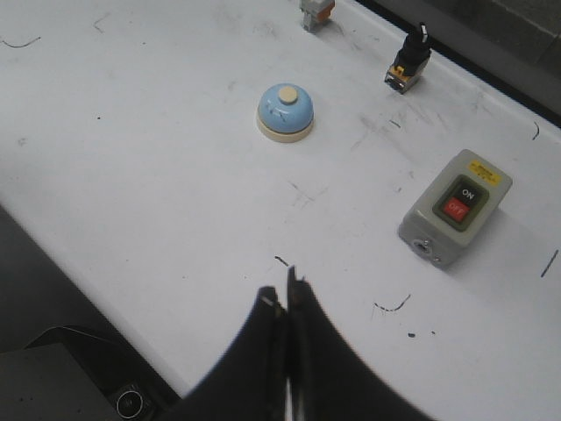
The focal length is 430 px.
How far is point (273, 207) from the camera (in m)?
0.42
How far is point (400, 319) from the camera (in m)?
0.38
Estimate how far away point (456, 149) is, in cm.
47.4
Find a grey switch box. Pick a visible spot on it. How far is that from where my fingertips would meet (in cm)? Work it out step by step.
Where the fingertips would meet: pixel (289, 318), depth ≈ 11.7 cm
Grey switch box: pixel (441, 225), depth ≈ 37.1 cm
Forward = object depth − fingertip depth = 37.1 − 11.7 = 25.4 cm
Right of the fingertips ≈ 13.7 cm
Down from the fingertips ≈ -1.0 cm
Total distance = √(forward² + right² + down²) = √(25.4² + 13.7² + (-1.0)²) = 28.9 cm
